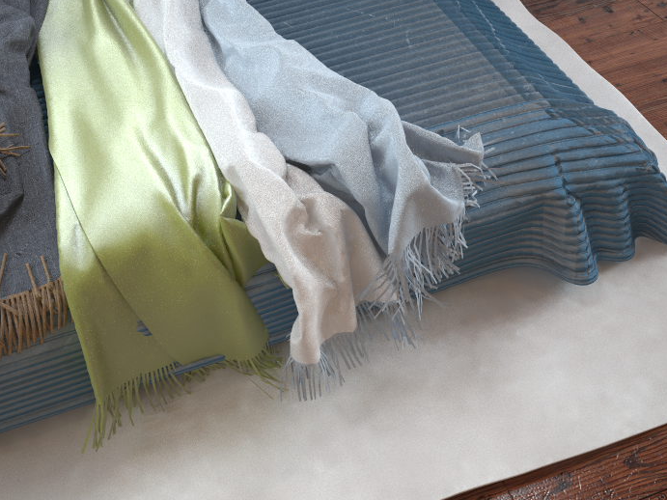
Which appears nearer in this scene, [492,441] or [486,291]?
[492,441]

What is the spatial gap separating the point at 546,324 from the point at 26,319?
902 mm

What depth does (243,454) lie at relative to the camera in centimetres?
151

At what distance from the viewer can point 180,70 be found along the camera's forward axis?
1.61m

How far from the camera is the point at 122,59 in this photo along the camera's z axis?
1686mm

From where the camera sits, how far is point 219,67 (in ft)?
5.68

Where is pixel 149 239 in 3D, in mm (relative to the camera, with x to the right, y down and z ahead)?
(-298, -16, 1381)

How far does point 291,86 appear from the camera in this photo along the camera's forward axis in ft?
5.08

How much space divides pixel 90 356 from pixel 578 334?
0.84 metres

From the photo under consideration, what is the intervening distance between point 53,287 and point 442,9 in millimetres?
1024

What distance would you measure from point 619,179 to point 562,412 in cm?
43

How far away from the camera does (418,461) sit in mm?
1460

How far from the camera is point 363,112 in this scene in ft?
4.95

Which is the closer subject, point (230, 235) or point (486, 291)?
point (230, 235)

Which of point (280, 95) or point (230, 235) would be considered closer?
point (230, 235)

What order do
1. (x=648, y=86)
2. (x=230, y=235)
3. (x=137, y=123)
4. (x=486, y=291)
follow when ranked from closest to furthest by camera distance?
(x=230, y=235)
(x=137, y=123)
(x=486, y=291)
(x=648, y=86)

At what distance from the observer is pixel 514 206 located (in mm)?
1555

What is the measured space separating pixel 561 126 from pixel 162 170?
2.43ft

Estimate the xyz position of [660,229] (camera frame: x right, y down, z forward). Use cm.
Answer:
(63, -4, 170)

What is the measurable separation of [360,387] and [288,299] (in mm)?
197

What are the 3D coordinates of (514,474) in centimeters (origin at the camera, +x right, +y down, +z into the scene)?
(28, 34, 144)

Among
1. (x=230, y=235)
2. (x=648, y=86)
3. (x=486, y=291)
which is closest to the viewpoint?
(x=230, y=235)

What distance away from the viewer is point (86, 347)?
1.40 metres
